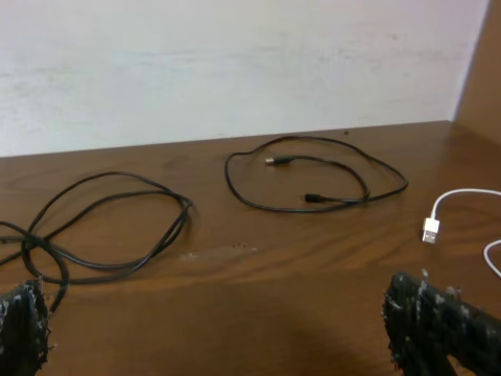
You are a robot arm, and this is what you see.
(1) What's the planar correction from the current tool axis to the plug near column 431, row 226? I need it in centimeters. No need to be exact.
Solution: right: 24 cm, then down: 12 cm
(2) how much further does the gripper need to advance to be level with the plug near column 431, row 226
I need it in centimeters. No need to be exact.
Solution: 24 cm
